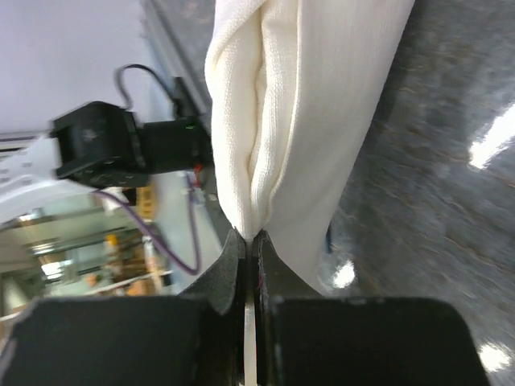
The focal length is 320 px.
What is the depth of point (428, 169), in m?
0.142
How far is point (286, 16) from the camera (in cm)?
11.5
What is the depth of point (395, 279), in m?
0.170
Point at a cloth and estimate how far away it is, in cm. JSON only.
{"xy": [298, 68], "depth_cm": 11.5}
